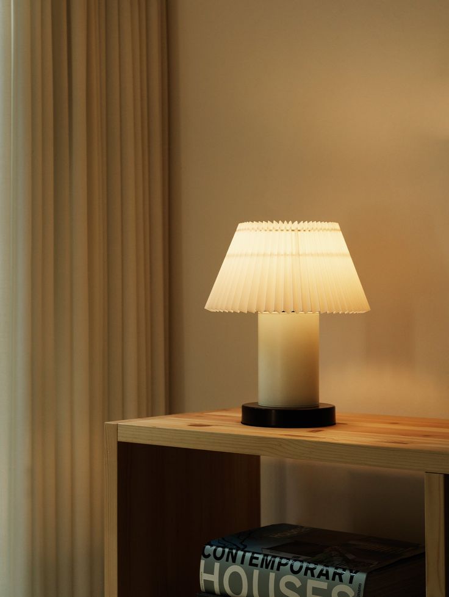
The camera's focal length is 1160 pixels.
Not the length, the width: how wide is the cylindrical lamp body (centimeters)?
roughly 10 cm
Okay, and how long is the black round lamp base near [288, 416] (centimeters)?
It's about 16 cm long.
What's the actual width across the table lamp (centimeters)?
My estimate is 28 cm.
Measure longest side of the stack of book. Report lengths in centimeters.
Around 37 cm, longest side.
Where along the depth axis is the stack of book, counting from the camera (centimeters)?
186 cm or so.
